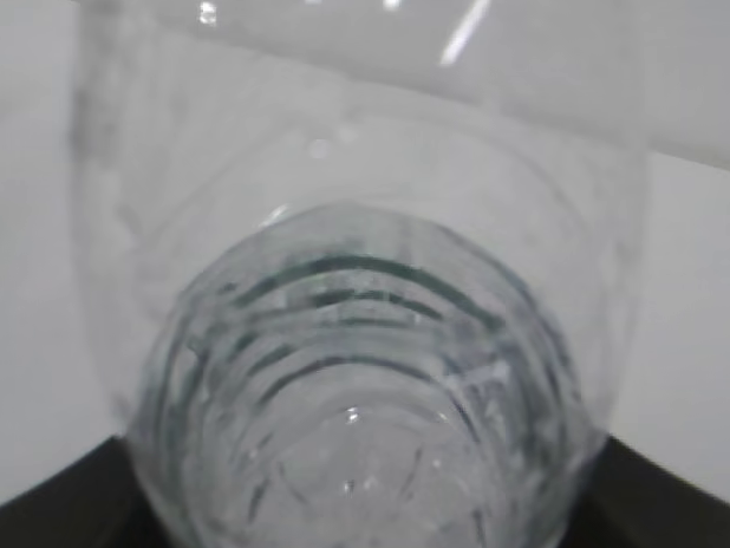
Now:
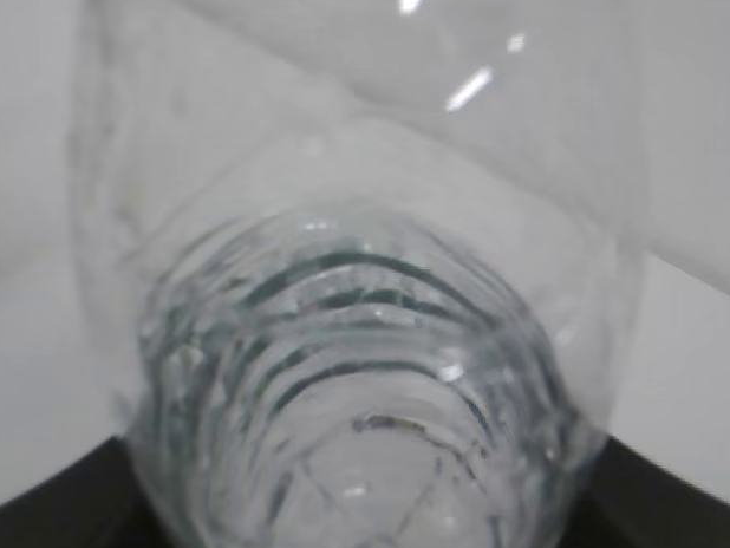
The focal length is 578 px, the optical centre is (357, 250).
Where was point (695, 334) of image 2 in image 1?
out of view
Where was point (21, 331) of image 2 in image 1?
out of view
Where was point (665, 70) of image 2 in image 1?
out of view
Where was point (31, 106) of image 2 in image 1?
out of view
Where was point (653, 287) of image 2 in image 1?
[684, 181]
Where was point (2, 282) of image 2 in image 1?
out of view
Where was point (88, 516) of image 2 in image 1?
on the gripper
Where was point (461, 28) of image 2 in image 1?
out of view
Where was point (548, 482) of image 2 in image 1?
on the gripper
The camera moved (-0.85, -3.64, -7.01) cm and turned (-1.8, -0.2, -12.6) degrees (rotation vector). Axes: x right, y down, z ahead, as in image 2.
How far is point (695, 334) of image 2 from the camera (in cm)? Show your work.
Same point in image 1: out of view, so can't triangulate
Depth ≈ 40.3 cm
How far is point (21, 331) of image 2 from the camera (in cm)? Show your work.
Same point in image 1: out of view, so can't triangulate
Depth ≈ 29.4 cm
